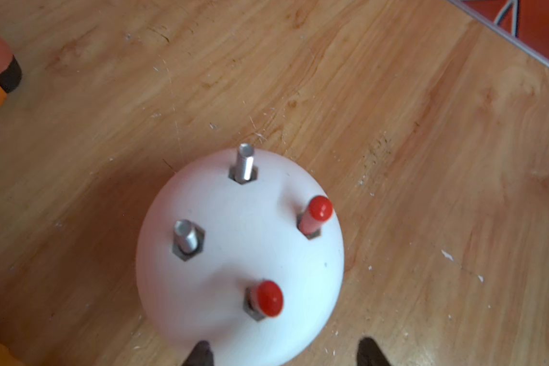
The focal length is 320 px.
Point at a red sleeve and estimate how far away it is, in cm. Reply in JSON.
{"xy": [267, 298], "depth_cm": 11.7}
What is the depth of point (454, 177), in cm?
32.2
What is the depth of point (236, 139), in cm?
29.2
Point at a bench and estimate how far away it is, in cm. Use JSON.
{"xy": [416, 142], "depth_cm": 32.9}
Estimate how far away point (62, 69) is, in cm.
28.7
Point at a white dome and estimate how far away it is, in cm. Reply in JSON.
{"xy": [255, 242], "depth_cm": 14.6}
